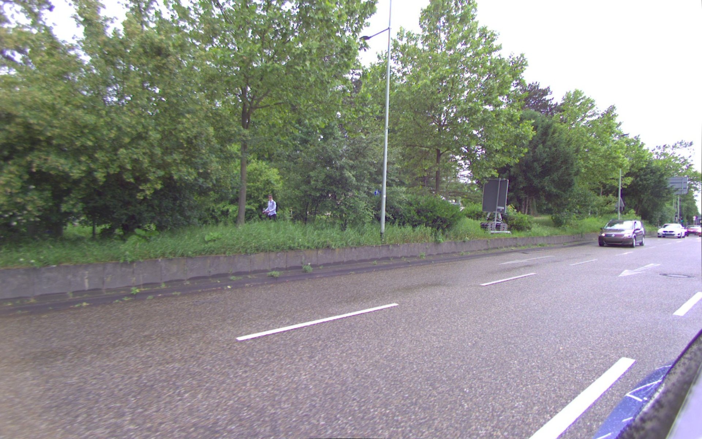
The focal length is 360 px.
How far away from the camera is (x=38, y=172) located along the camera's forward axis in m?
6.68

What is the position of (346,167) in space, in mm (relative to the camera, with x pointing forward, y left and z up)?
(11262, 3, 1434)

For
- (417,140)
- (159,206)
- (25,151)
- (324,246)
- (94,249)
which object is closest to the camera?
(25,151)

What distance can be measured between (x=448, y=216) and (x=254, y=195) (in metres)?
10.9

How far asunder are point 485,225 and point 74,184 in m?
16.0

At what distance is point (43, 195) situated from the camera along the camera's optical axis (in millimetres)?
6201

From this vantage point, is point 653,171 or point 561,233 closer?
point 561,233

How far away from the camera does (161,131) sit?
8.03 meters

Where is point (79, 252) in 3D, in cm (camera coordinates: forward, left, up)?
(689, 506, -69)

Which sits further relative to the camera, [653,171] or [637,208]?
[637,208]

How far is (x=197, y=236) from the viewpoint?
29.5 ft

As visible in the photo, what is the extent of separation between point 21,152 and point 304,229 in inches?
259

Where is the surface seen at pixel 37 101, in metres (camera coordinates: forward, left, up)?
(5.71, 4.86, 1.72)

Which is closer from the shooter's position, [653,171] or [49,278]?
[49,278]

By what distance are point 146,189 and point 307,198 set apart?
5402mm

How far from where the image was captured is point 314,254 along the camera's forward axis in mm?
10059

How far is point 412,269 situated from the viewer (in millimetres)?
10884

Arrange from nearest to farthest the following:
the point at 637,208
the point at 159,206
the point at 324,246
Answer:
1. the point at 159,206
2. the point at 324,246
3. the point at 637,208

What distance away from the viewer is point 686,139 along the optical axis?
5418 cm

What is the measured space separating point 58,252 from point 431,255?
10757 millimetres

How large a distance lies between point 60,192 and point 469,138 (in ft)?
44.7

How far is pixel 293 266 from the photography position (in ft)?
31.5

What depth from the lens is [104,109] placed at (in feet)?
22.2
